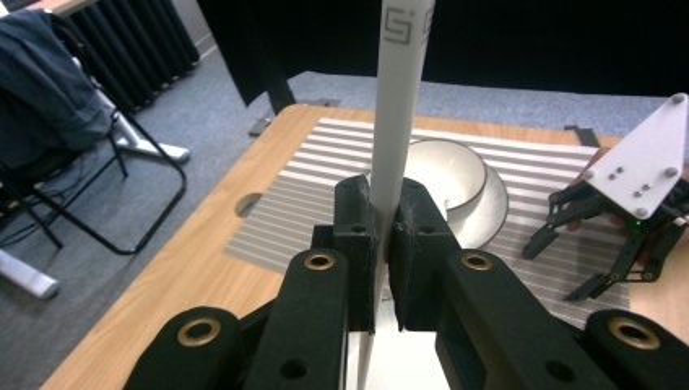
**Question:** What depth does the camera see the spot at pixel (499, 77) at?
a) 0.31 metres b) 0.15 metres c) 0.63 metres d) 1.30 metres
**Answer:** d

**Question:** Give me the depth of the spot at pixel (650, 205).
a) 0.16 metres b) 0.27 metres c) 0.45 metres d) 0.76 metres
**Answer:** b

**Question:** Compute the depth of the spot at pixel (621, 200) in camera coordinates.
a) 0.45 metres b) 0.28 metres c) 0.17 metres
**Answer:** b

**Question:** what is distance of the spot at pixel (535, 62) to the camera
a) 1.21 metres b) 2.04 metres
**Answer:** a

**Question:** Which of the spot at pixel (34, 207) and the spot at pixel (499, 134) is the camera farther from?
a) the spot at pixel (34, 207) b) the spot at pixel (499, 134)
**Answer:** a

